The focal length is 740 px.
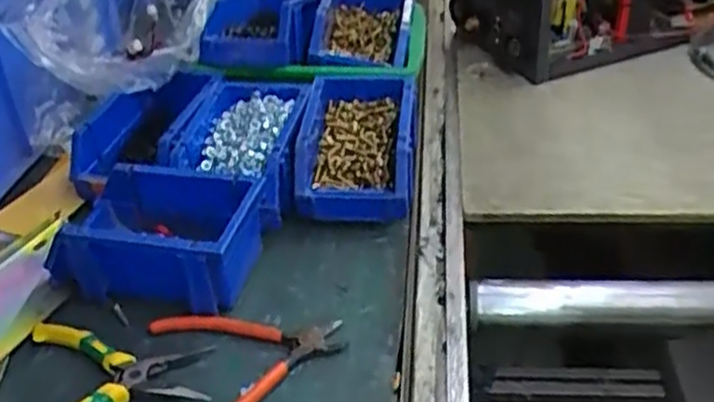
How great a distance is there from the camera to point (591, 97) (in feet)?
2.573

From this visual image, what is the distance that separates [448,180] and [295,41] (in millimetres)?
210

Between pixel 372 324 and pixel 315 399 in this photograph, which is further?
pixel 372 324

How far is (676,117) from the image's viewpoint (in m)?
0.752

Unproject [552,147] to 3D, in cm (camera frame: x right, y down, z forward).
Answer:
(20.2, -5.5, 76.5)

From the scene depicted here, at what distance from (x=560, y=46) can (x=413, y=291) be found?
445mm

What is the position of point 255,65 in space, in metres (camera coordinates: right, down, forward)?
(-0.107, -0.142, 0.776)

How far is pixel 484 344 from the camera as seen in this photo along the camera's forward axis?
921mm

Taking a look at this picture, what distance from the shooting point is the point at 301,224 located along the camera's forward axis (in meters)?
0.652

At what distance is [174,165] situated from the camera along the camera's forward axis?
2.105ft

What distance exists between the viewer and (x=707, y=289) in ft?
2.069

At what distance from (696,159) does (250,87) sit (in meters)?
0.441

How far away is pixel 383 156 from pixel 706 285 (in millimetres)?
299

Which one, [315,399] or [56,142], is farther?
[56,142]

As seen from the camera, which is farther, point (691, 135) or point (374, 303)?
point (691, 135)

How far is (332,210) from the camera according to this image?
0.646 meters

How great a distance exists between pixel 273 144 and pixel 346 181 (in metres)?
0.071

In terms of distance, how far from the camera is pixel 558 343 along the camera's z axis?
870mm

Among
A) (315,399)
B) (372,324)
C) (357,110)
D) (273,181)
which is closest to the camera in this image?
(315,399)

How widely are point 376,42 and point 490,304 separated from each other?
348 mm

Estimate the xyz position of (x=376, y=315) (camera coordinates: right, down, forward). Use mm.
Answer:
(15, 89, 574)

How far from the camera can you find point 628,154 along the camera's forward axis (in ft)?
2.349

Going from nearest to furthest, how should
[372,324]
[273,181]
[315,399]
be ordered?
1. [315,399]
2. [372,324]
3. [273,181]
